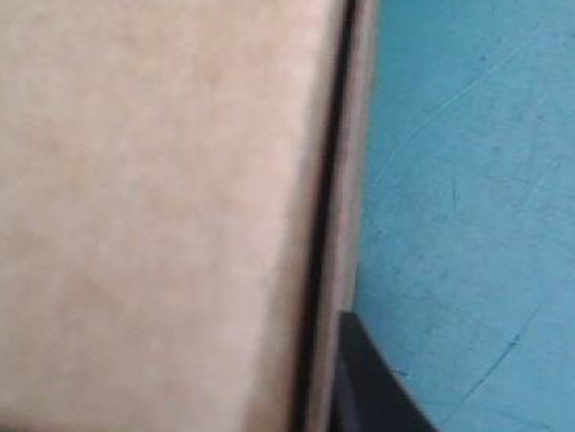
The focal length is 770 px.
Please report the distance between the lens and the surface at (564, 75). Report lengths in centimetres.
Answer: It's 28.4 cm away.
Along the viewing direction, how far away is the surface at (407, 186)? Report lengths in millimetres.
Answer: Its depth is about 277 mm.
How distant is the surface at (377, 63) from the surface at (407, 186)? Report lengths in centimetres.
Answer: roughly 5.2 cm
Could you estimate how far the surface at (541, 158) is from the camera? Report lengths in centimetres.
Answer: Maybe 27.4 cm.
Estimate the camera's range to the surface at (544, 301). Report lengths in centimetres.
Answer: It's about 25.8 cm away.
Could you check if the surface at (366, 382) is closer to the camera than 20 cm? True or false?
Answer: True.
